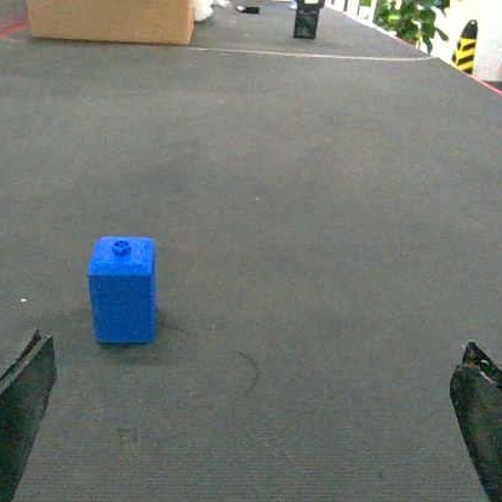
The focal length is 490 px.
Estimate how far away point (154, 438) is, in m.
0.32
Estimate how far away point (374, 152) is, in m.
0.78
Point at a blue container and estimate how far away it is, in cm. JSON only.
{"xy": [123, 267], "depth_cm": 35.2}
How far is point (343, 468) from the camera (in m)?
0.30
